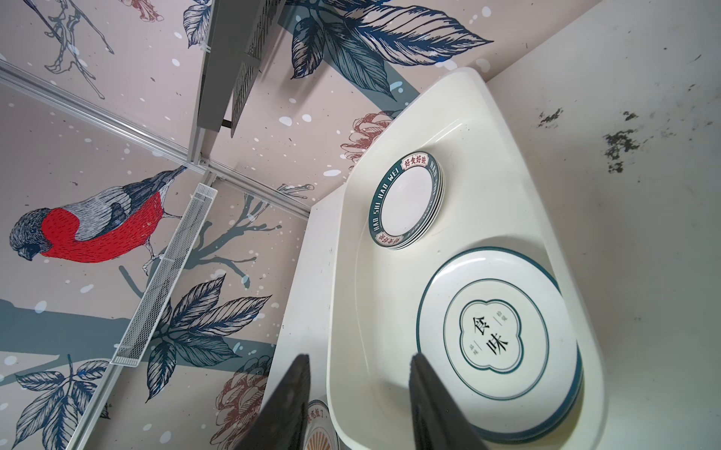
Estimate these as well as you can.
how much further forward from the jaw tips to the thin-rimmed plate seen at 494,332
0.138 m forward.
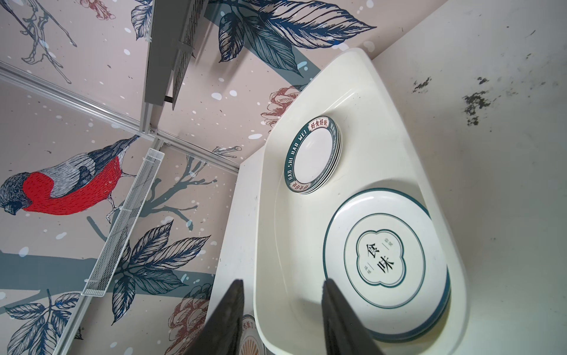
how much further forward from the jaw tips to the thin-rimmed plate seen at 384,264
0.132 m forward.
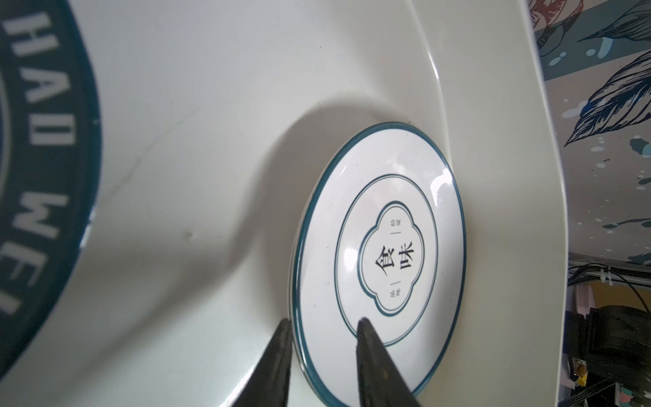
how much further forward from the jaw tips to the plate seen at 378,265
0.062 m forward.
